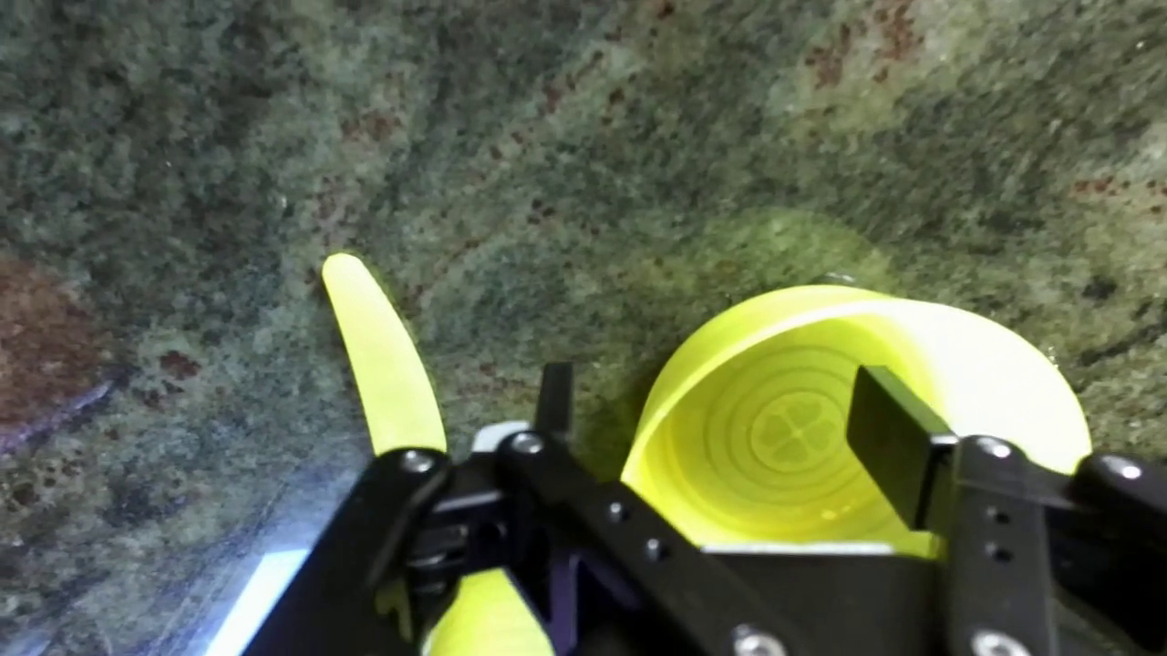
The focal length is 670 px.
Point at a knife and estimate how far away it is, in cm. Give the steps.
Position in the image: (387, 373)
Edges: (350, 364), (414, 346)
Span in pixels = sqrt((414 - 350)^2 + (364 - 346)^2) = 66 px
True span ≈ 2.0 cm
Depth = focal length * true span / span in pixels = 670 * 2.0 / 66 = 20.3 cm
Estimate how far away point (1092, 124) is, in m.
0.18
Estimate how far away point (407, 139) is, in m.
0.18
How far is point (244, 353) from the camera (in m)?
0.20
